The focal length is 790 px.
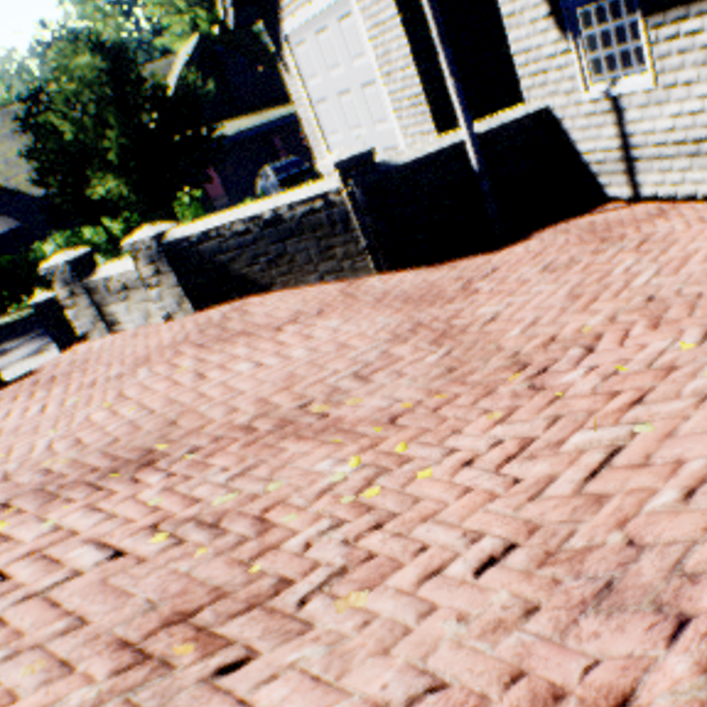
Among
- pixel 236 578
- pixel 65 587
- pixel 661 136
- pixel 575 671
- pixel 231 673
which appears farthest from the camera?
pixel 661 136

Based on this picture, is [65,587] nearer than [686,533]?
No

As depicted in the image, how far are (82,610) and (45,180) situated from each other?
90.0ft

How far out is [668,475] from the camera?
299 centimetres

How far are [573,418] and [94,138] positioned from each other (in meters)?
18.7

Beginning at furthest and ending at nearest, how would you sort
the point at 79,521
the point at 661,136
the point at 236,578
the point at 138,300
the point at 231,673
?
1. the point at 138,300
2. the point at 661,136
3. the point at 79,521
4. the point at 236,578
5. the point at 231,673

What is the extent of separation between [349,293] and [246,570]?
4.42 metres

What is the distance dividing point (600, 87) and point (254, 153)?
127ft

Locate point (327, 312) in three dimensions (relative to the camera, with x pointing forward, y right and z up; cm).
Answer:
(707, -17, 31)

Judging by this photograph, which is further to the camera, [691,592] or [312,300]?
[312,300]

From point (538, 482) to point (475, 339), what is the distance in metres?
2.14

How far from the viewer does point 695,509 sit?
2718 mm

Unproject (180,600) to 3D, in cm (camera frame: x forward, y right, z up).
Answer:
(338, -71, -106)

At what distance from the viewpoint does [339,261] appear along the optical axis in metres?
8.08

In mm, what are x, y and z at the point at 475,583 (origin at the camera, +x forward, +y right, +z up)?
(2788, 452, -855)

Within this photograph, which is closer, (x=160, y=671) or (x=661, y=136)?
(x=160, y=671)

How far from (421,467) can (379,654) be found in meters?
1.33

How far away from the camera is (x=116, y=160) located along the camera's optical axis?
19.7 meters

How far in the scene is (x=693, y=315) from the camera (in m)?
4.45

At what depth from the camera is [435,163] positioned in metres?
8.00

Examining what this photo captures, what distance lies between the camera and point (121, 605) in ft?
11.5

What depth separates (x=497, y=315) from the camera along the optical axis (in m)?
5.70

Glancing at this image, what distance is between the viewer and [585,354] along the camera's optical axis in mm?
4456
